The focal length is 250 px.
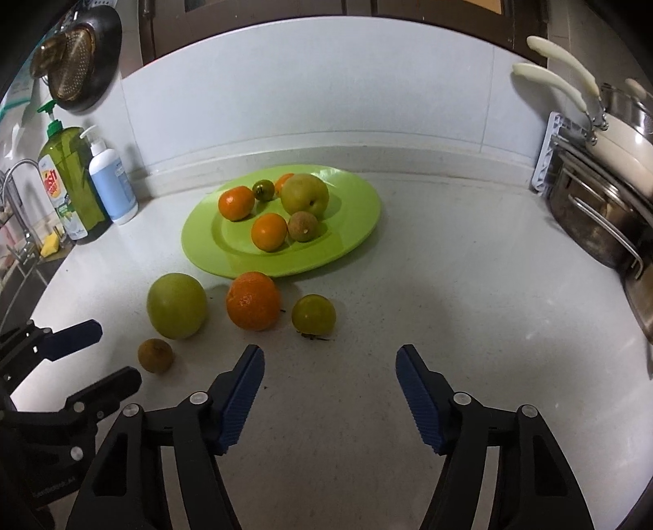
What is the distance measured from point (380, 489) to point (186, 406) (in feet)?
0.370

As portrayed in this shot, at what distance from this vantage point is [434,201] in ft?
0.977

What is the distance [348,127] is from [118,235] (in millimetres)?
403

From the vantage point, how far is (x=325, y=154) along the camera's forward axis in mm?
338

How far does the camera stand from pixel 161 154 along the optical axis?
0.327 m

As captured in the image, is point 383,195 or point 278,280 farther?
point 383,195

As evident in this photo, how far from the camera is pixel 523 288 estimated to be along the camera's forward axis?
0.194 meters

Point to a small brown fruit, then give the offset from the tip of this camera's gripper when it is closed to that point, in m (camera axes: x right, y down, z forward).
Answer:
(154,356), offset (-0.126, 0.018, 0.013)

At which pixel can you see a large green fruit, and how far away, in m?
(176,306), 0.148 m

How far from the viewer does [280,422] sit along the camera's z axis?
0.442 feet

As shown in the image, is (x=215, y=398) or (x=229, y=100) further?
(x=229, y=100)

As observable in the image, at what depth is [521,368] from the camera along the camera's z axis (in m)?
0.143

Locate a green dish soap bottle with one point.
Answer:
(69, 183)

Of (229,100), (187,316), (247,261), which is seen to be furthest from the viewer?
(229,100)

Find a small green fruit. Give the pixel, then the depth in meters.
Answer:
[312,314], 0.162 meters

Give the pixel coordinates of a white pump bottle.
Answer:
[112, 183]

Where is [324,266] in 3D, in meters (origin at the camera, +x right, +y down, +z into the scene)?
(-0.004, -0.012, 0.222)

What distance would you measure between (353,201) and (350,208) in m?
0.014

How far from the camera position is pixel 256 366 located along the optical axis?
10.6 centimetres

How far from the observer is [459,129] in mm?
305

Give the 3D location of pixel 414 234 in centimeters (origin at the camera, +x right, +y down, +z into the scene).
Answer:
(8.8, -4.9, 25.1)

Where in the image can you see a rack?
(549, 151)

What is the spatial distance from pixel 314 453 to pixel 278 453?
21mm
